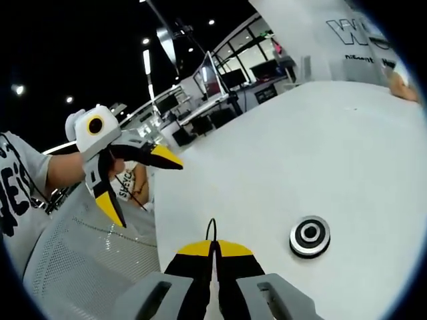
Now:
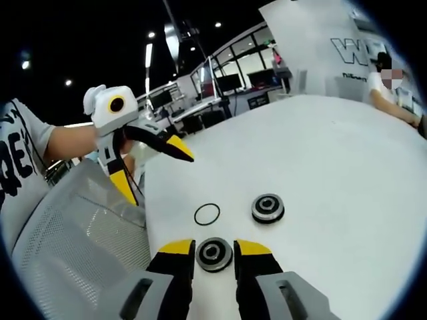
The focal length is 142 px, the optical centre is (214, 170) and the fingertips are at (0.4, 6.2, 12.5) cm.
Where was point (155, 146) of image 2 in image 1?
[142, 160]
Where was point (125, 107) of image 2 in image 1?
[104, 127]
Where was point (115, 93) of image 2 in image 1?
[91, 115]
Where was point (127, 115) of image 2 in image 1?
[108, 134]
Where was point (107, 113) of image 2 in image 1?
[88, 136]
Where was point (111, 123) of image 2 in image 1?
[95, 145]
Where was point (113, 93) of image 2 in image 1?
[89, 114]
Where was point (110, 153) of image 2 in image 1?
[95, 176]
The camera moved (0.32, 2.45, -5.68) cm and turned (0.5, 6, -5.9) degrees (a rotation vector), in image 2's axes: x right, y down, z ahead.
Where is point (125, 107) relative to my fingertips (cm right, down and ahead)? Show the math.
In image 1: (104, 127)
Lens distortion: too large to triangulate
Depth ≈ 16.5 cm
Right of the camera ≈ -13.3 cm
Down from the camera ≈ -9.3 cm
Offset = (right, down, depth) - fingertips = (-13.3, -9.3, 16.5) - (0.4, 6.2, 12.5) = (-13.7, -15.5, 4.0) cm
Between the fingers? no
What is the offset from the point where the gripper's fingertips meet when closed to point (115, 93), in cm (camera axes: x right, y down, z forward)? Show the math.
In image 1: (91, 115)
Lens distortion: too large to triangulate
Depth ≈ 14.1 cm
Right of the camera ≈ -14.0 cm
Down from the camera ≈ -10.8 cm
Offset = (right, down, depth) - fingertips = (-14.0, -10.8, 14.1) - (0.4, 6.2, 12.5) = (-14.4, -17.0, 1.6) cm
Between the fingers? no
